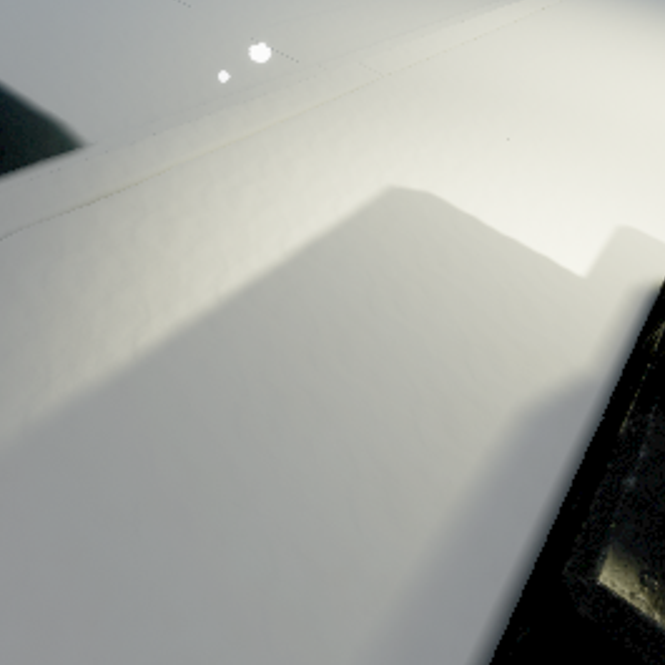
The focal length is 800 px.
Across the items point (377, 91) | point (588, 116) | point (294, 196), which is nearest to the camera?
point (294, 196)

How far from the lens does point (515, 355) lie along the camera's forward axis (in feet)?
15.7

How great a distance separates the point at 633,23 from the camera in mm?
12072

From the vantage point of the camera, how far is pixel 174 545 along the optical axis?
330cm

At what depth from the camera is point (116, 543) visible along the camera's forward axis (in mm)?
3228

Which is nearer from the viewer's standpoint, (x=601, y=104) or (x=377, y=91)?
(x=377, y=91)

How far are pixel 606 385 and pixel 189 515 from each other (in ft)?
8.44

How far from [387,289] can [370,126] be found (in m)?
2.21

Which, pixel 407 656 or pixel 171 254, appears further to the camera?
pixel 171 254

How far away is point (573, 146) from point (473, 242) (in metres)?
2.53

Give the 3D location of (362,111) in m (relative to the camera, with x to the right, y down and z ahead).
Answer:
(0.26, -1.92, 6.75)

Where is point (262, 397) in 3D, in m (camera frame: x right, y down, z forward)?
(-0.34, 0.28, 3.96)

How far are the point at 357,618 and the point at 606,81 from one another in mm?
7910

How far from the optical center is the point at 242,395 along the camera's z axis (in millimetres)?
3947

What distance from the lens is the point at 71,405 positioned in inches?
143

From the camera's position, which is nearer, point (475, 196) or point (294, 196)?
point (294, 196)

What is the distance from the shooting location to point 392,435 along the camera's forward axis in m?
4.05

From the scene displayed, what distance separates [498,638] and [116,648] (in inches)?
56.3

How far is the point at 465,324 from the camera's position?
4.87 m

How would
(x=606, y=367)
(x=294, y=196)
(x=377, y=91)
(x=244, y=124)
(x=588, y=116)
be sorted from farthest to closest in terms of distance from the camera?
(x=588, y=116)
(x=377, y=91)
(x=244, y=124)
(x=294, y=196)
(x=606, y=367)

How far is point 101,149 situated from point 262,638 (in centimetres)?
360

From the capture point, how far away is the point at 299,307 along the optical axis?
454 centimetres

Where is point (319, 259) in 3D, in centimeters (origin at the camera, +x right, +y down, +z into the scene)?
(-8, -46, 493)
